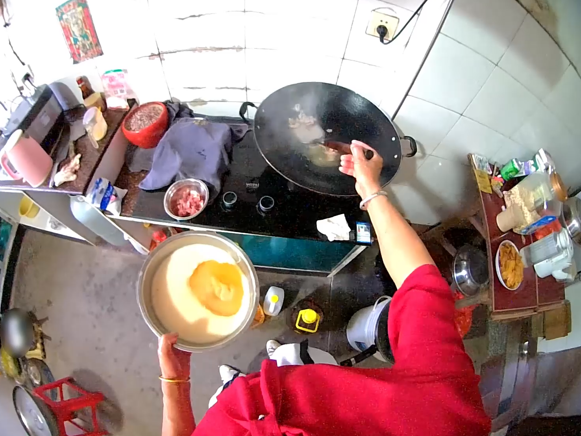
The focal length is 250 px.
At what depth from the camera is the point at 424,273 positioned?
31.5cm

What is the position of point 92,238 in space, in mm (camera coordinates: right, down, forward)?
(-1183, 126, 1104)

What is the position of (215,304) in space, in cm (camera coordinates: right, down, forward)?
(-14.4, 16.7, 43.4)

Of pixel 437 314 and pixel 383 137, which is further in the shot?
pixel 383 137

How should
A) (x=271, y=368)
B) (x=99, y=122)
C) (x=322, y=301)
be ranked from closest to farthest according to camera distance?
(x=271, y=368) < (x=99, y=122) < (x=322, y=301)

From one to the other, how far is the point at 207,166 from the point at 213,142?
0.085m

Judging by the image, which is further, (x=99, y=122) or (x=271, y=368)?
(x=99, y=122)

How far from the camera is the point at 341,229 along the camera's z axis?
685 mm

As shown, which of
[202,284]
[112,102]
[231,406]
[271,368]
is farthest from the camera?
[112,102]

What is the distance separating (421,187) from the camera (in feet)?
3.593

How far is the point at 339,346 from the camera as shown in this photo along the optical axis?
3.701 ft

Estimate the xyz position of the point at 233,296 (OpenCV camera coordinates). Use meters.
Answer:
(-0.114, 0.160, 0.468)

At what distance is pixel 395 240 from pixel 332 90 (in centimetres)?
50.1

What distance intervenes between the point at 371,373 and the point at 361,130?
0.690 meters

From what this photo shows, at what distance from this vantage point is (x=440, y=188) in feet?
4.121

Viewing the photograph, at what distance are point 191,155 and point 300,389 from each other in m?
0.679

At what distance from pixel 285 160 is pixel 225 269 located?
370mm

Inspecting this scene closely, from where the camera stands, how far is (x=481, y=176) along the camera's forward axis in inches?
30.04

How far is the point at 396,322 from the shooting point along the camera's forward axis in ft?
0.993

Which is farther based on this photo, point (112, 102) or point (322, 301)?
point (322, 301)

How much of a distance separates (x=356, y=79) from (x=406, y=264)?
0.702 m

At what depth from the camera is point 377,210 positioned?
428mm

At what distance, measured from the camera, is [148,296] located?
1.320 feet
